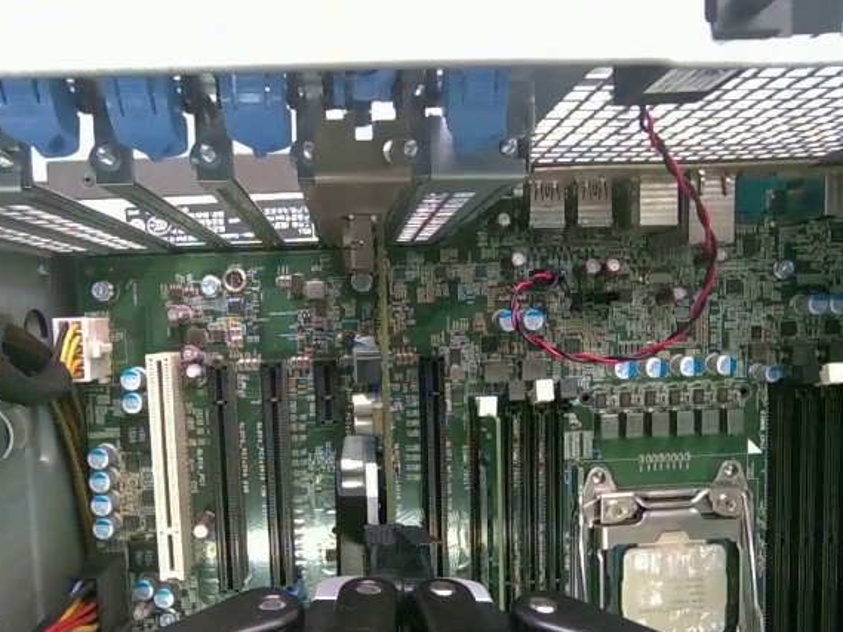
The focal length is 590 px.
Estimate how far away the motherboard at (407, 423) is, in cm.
23.8
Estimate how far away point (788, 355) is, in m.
0.235
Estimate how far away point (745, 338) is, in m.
0.235
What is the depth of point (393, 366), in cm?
23.0
